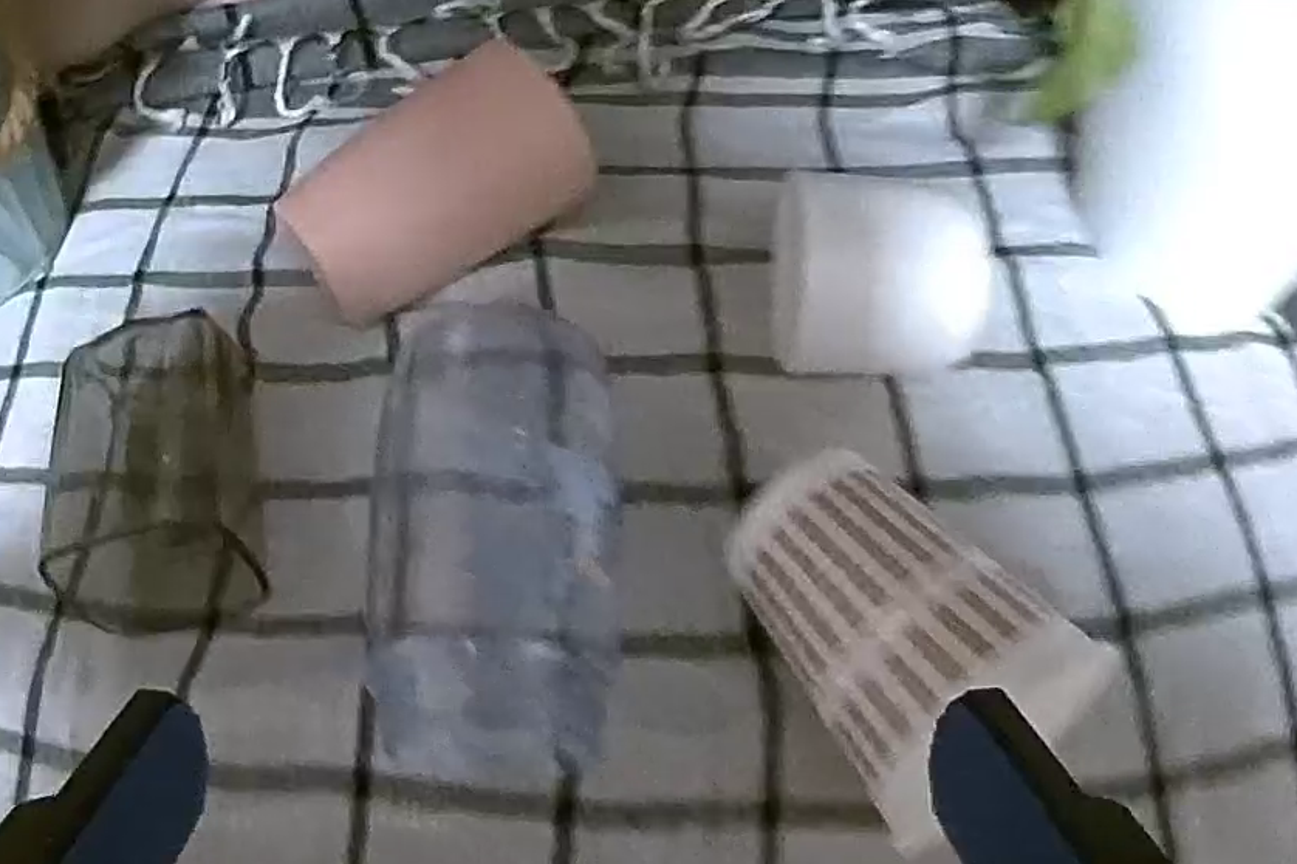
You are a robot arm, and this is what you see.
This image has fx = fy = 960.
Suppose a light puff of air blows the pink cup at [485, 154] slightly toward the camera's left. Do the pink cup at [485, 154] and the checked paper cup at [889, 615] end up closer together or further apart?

further apart

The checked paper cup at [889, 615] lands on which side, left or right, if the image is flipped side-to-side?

left

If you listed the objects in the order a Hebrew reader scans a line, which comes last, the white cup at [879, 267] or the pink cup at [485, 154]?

the pink cup

